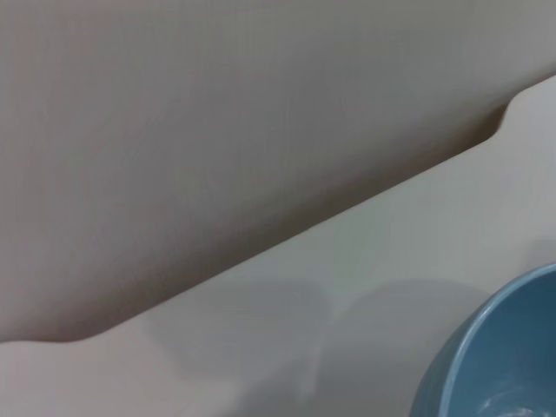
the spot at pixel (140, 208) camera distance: 28.7 cm
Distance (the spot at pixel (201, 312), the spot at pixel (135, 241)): 5.7 cm
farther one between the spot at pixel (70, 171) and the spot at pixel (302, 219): the spot at pixel (302, 219)
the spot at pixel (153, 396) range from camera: 28.8 cm
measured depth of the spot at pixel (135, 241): 30.7 cm
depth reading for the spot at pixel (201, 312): 31.6 cm
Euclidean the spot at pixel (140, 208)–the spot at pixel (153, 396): 10.2 cm
